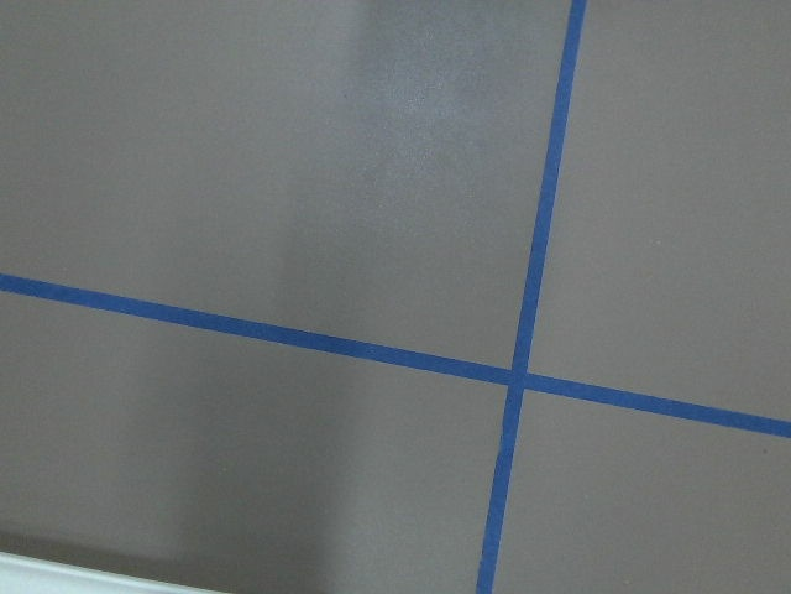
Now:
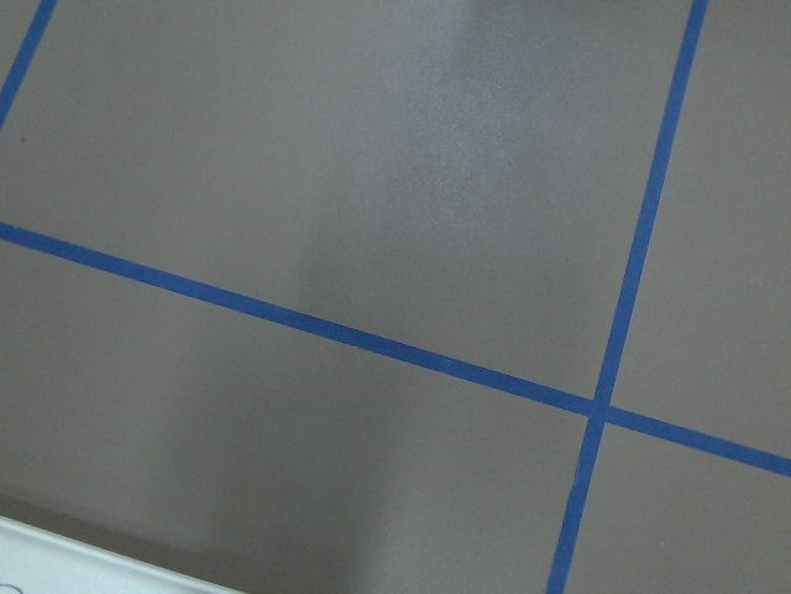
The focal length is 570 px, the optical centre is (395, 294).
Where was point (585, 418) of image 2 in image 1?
[505, 387]
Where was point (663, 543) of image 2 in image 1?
[586, 495]
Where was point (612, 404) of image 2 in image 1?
[529, 371]
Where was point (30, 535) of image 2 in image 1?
out of view
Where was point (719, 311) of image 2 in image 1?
[622, 274]
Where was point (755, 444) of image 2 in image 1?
[665, 395]
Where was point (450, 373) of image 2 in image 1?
[375, 358]
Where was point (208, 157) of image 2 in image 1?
[119, 174]
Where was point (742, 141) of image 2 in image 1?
[632, 111]
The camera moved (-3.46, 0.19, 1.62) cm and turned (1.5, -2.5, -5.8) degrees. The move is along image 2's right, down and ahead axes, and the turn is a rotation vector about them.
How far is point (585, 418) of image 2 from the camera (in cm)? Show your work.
In image 1: (505, 387)
Lens distortion: small
Corrected for the turn = (505, 387) rotated by (-1.5, 2.5, 5.8) degrees = (521, 415)
Parallax in x = 521 − 585 = -64 px
Pixels from centre = 521 − 395 = 126 px
Depth = (focal length × move right − pixels from centre × move ahead) ÷ parallax = (570 × (-3.46) − 126 × 1.62) ÷ (-64) = (-1972.2 − 204.12) ÷ (-64) = -2176.32 ÷ (-64) = 34.0 cm
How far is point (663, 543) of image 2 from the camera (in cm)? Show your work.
In image 1: (586, 495)
Lens distortion: small
Corrected for the turn = (586, 495) rotated by (-1.5, 2.5, 5.8) degrees = (593, 535)
Parallax in x = 593 − 663 = -70 px
Pixels from centre = 593 − 395 = 198 px
Depth = (focal length × move right − pixels from centre × move ahead) ÷ parallax = (570 × (-3.46) − 198 × 1.62) ÷ (-70) = (-1972.2 − 320.76) ÷ (-70) = -2292.96 ÷ (-70) = 32.8 cm
